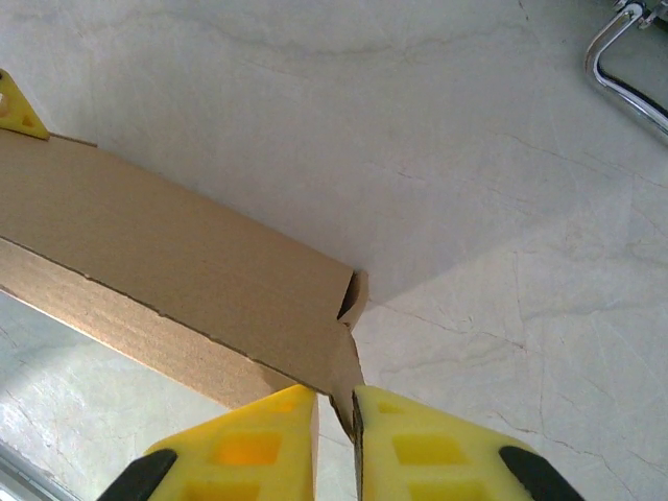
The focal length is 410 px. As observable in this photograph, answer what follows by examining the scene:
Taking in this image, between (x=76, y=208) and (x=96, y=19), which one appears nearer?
(x=76, y=208)

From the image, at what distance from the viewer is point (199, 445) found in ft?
0.22

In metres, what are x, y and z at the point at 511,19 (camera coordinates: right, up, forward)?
(0.104, 0.132, 0.231)

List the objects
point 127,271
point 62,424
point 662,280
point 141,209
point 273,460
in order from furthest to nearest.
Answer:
point 62,424 → point 662,280 → point 141,209 → point 127,271 → point 273,460

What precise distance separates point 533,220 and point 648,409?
13.1cm

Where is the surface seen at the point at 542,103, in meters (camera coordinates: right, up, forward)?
(0.122, 0.085, 0.233)

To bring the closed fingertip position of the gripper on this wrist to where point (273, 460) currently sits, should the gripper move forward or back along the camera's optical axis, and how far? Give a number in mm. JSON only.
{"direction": "back", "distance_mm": 28}

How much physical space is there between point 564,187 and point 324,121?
14.7 centimetres

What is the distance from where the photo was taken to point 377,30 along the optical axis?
0.24 m

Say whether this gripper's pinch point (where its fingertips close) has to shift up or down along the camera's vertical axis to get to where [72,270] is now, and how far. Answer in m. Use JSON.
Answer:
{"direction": "up", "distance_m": 0.030}

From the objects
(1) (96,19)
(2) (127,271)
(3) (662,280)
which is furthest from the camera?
(1) (96,19)

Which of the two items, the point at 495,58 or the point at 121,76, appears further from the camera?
the point at 121,76

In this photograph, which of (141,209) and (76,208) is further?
(141,209)

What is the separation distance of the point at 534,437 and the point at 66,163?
0.30 meters

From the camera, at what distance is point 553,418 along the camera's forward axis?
0.821 ft

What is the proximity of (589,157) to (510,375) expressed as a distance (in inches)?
5.38

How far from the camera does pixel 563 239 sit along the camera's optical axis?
239mm

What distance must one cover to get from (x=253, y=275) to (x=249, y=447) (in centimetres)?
9.0

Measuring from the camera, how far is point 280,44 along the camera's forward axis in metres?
0.25

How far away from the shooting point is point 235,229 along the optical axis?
0.22 metres

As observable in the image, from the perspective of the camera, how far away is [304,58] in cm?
25.2

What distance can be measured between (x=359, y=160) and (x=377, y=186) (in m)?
0.02

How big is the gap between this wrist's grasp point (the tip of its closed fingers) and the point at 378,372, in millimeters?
180

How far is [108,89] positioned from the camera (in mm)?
275

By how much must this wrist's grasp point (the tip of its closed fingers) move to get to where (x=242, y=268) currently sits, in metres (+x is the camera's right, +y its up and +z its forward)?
(-0.035, 0.029, 0.067)

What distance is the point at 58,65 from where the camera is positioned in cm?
27.9

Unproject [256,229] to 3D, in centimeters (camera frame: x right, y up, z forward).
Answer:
(-4.3, 1.4, 24.3)
